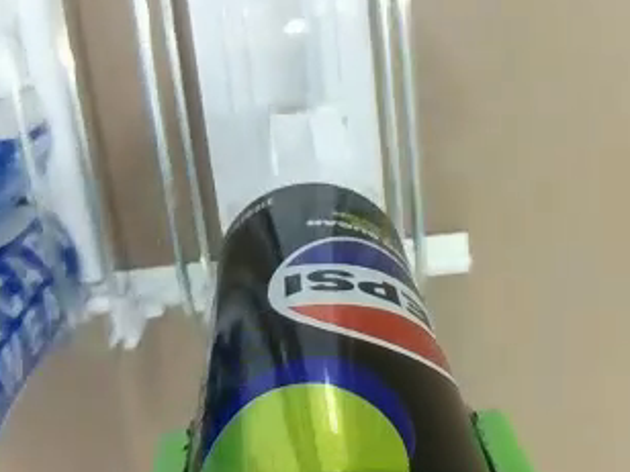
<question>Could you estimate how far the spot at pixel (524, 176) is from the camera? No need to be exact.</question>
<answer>From the viewpoint of this photo, the spot at pixel (524, 176) is 29 cm away.</answer>
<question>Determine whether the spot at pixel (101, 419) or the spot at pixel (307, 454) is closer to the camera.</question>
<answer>In the depth comparison of the spot at pixel (101, 419) and the spot at pixel (307, 454), the closer one is the spot at pixel (307, 454).</answer>
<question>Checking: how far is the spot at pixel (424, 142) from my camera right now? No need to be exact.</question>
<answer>The camera is separated from the spot at pixel (424, 142) by 29 cm.</answer>
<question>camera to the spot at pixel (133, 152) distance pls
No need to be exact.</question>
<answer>From where the picture was taken, the spot at pixel (133, 152) is about 28 cm away.</answer>
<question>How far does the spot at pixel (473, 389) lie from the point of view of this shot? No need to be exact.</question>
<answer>Relative to the camera, the spot at pixel (473, 389) sits at a depth of 33 cm.</answer>
